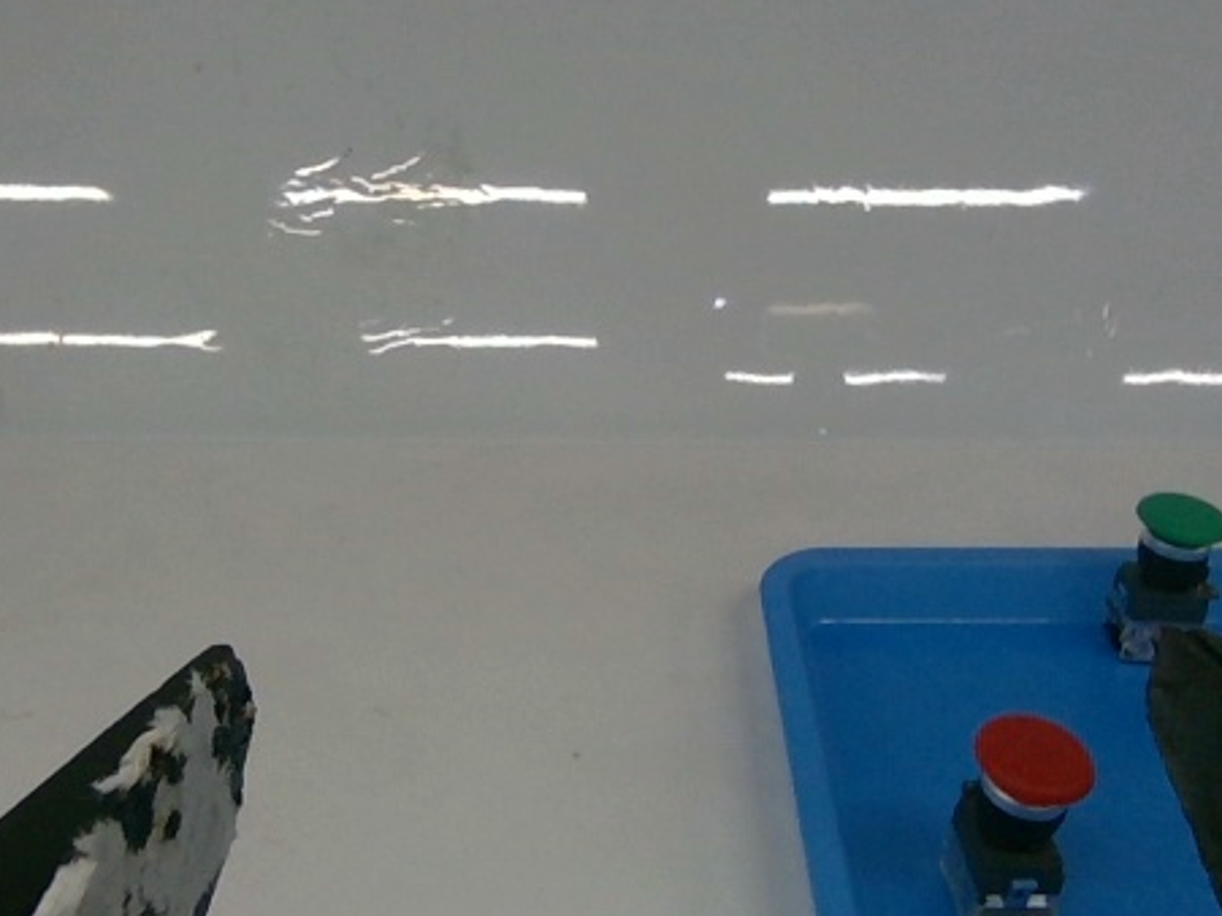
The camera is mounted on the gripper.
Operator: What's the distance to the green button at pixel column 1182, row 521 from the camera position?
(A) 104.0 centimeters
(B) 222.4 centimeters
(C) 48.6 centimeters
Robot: C
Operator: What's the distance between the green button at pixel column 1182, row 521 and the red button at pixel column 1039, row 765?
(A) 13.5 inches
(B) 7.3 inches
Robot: B
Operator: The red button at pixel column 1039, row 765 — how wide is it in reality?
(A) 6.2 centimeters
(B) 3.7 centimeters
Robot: B
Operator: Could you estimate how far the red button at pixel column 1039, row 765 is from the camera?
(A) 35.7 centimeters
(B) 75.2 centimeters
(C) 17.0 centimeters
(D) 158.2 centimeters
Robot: A
